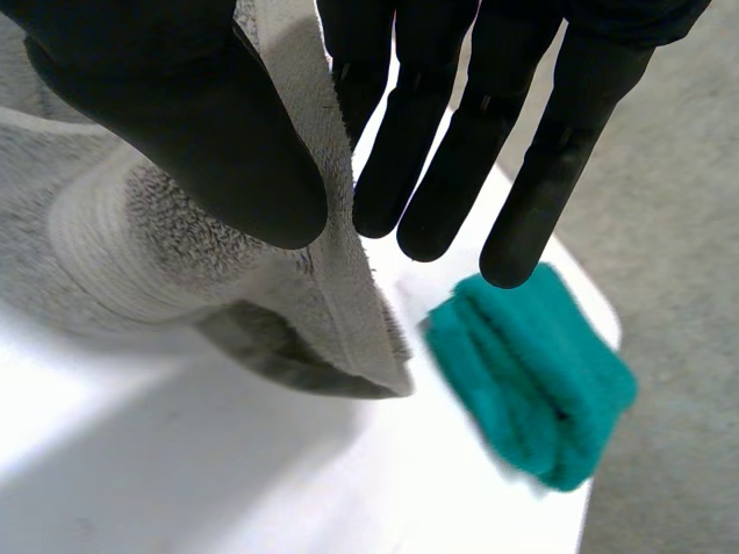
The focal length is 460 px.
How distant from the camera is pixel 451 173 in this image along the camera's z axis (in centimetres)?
13.0

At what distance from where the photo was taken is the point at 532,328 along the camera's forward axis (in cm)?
33.6

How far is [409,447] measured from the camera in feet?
0.990

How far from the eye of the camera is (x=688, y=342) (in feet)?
2.109

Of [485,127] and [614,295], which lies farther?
[614,295]

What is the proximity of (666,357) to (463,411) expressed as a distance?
0.480m

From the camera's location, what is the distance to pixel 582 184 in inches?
25.21

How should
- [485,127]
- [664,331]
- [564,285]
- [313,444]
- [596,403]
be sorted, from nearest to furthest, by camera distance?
[485,127] → [313,444] → [596,403] → [564,285] → [664,331]

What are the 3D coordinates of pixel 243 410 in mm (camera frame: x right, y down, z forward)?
(-68, 72, 246)

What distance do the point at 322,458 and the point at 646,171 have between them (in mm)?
566

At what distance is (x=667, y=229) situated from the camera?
0.606 metres

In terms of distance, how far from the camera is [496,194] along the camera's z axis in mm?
624

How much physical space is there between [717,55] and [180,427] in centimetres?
65.7

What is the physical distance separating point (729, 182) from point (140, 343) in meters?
0.659

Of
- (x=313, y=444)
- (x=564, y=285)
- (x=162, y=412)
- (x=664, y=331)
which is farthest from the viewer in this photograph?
(x=664, y=331)

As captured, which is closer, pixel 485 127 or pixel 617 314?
pixel 485 127

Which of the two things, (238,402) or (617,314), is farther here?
(617,314)

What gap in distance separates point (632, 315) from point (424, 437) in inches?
19.68

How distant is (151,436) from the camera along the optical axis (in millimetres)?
213

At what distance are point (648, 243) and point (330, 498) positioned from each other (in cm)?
57.4

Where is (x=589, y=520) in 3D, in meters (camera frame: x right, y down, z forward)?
(0.404, 0.448, 0.839)

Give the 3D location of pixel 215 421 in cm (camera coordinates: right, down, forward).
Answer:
(-7.9, 7.4, 23.5)

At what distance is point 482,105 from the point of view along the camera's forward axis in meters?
0.128
